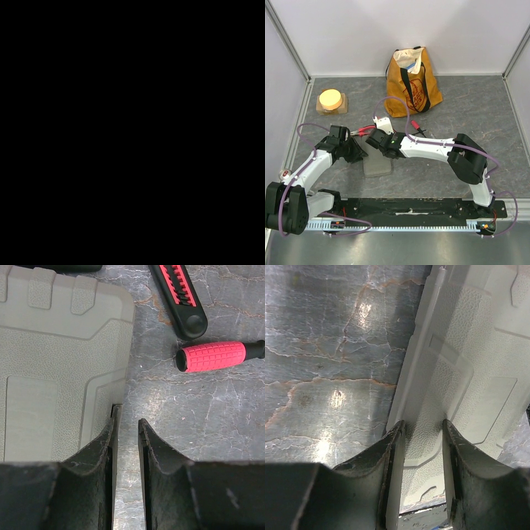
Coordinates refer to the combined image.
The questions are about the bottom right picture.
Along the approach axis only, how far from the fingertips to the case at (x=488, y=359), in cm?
about 2.0 centimetres

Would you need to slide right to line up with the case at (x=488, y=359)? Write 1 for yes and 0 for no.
1

